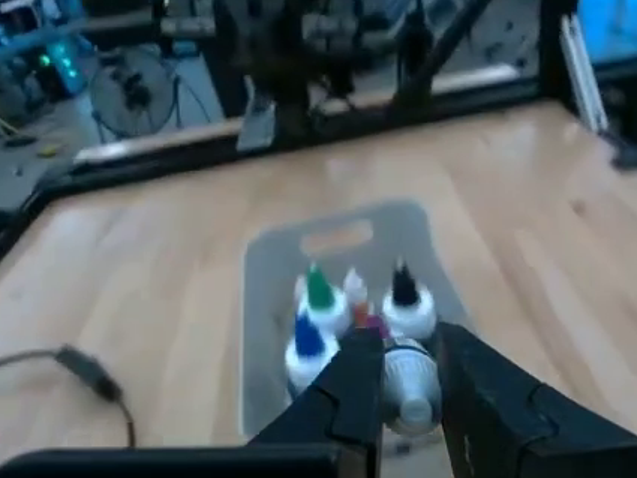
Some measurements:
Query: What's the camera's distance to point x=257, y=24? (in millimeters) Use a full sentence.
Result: The camera sees point x=257, y=24 at a depth of 414 millimeters.
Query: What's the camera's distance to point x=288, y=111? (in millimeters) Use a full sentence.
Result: The camera sees point x=288, y=111 at a depth of 674 millimeters.
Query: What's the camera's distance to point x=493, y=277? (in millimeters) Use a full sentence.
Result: The camera sees point x=493, y=277 at a depth of 396 millimeters.
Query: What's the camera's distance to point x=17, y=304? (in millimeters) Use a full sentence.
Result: The camera sees point x=17, y=304 at a depth of 519 millimeters.
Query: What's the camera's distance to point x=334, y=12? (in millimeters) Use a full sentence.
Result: The camera sees point x=334, y=12 at a depth of 440 millimeters.
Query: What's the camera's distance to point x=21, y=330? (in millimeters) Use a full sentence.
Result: The camera sees point x=21, y=330 at a depth of 481 millimeters.
